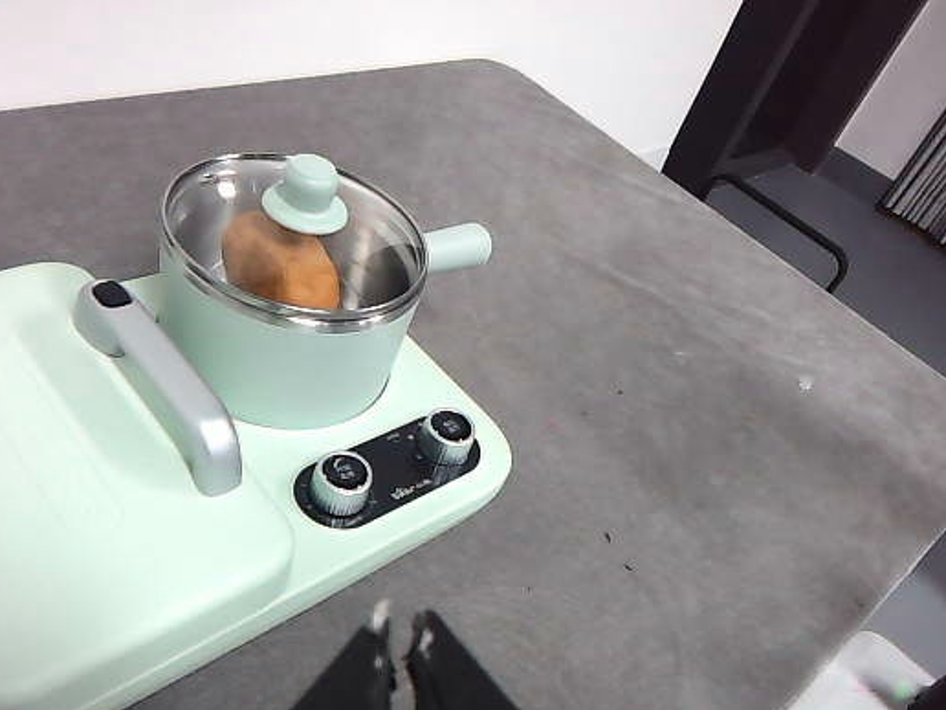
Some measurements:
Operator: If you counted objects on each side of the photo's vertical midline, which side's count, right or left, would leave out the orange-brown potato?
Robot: Right
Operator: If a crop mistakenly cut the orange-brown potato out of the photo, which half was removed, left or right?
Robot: Left
